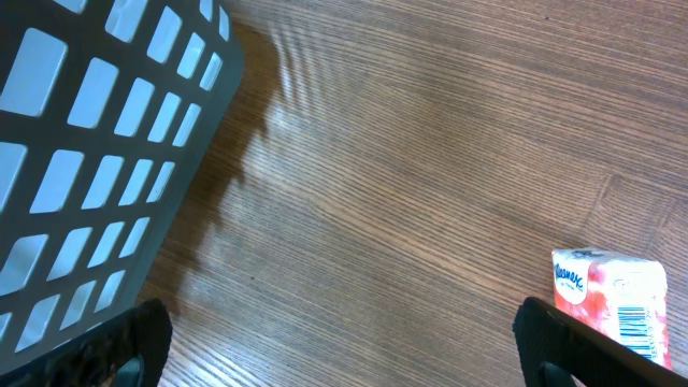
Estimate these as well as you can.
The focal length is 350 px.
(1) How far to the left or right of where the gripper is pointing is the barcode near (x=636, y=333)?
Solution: 0.135m to the right
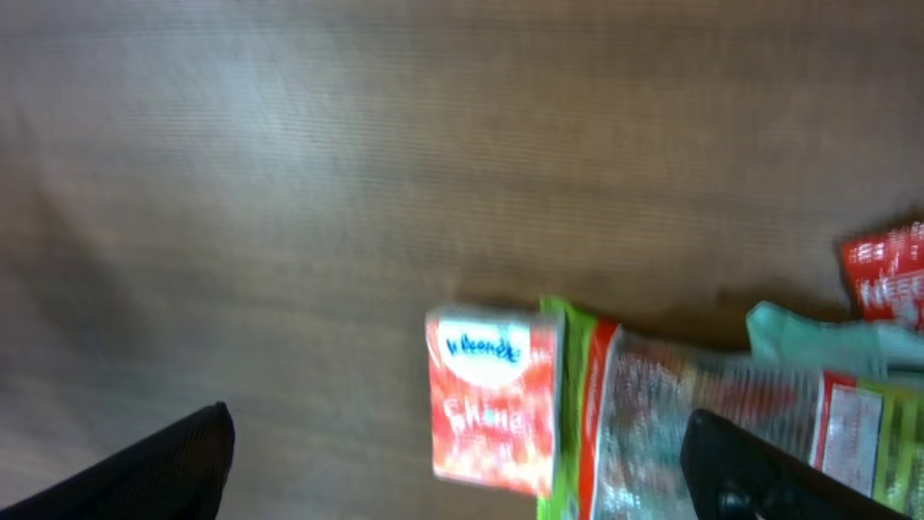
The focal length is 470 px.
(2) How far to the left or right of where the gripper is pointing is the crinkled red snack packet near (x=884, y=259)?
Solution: 0.154m to the right
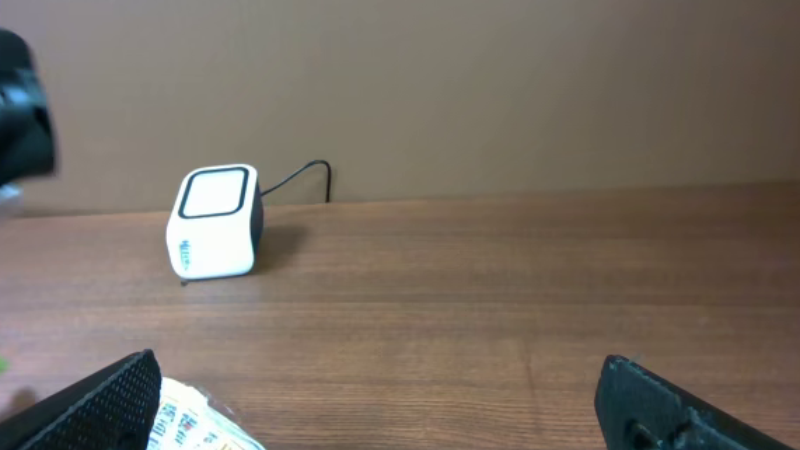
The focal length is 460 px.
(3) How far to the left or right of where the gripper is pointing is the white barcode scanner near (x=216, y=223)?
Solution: 0.171m to the left
